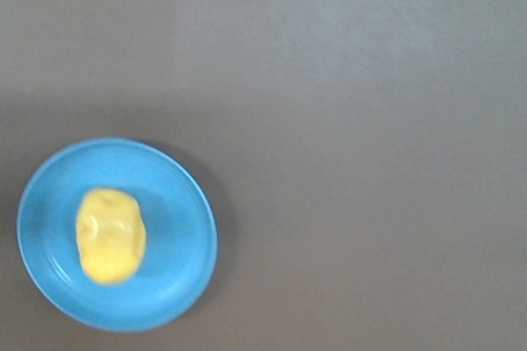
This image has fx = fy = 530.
(1) What's the actual width across the light-blue plate (inches)? Return JSON.
Solution: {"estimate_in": 7.9}
(2) Please estimate the real-world length of the yellow potato, taking its longest visible dimension. Report lengths in inches. Return JSON.
Solution: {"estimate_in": 3.5}
(3) the yellow potato, width
Report lengths in inches. Return JSON.
Solution: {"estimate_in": 2.5}
(4) What is the distance between the camera and the yellow potato (inches)? Return JSON.
Solution: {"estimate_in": 18.6}
